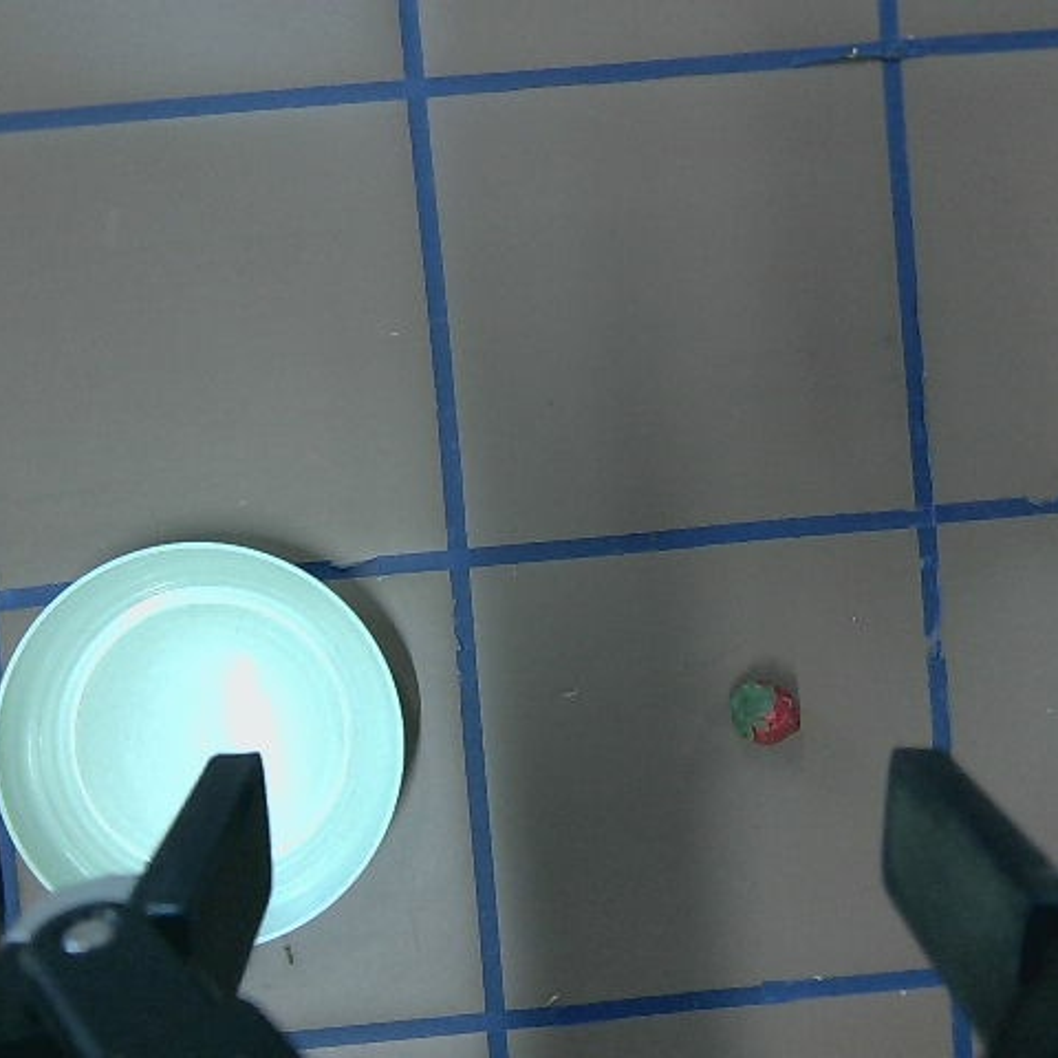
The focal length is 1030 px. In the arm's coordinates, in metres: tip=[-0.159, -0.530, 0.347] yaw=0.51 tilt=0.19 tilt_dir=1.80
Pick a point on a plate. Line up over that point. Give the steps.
Plate: pixel (181, 655)
Spot straight below the gripper: (503, 588)
Offset right in the picture ≈ -0.159 m
Offset up in the picture ≈ -0.030 m
Picture right, in the arm's axes = (cos(yaw), sin(yaw)) = (cos(0.51), sin(0.51)) = (0.873, 0.488)
Picture up, in the arm's axes = (-sin(yaw), cos(yaw)) = (-0.488, 0.873)
Move = offset right × picture right + offset up × picture up = -0.159 × (0.873, 0.488) + (-0.030) × (-0.488, 0.873) = (-0.124, -0.104) m
Target = tip + move = (-0.159, -0.530) + (-0.124, -0.104) = (-0.283, -0.634) m
Distance to move = √((-0.124)² + (-0.104)²) = 0.162 m
Lined up before moving (within 0.02 m)? 0.162 ≥ 0.02, so no
